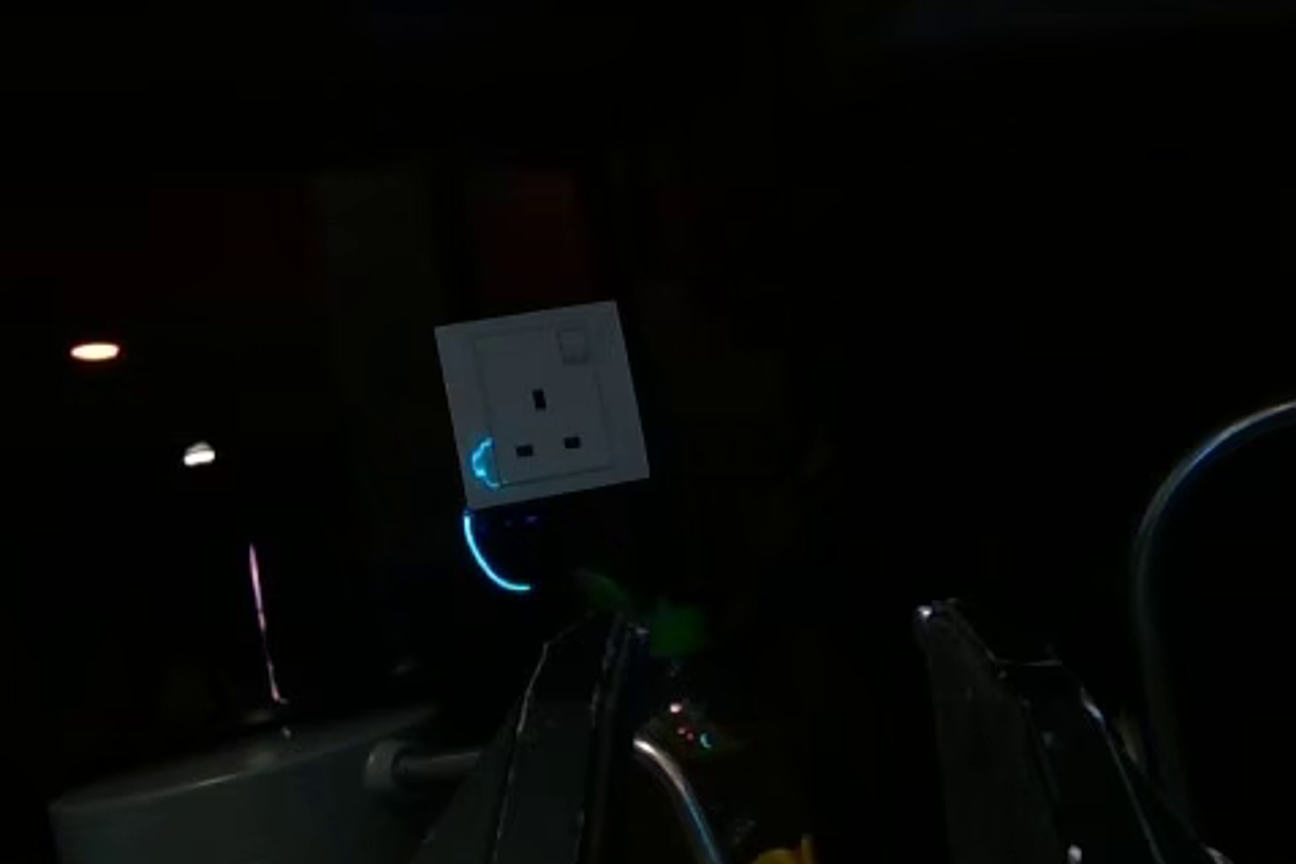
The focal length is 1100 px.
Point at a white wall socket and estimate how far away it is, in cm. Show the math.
Position in the image: (542, 389)
Edge pixels: (451, 419), (632, 385)
Apparent size = sqrt((632 - 451)^2 + (419 - 385)^2) = 184 px
True size ≈ 8.4 cm
Depth = focal length * true size / apparent size = 1100 * 8.4 / 184 = 50.2 cm
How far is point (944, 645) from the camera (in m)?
0.106
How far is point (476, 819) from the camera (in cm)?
7.7
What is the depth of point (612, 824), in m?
0.076
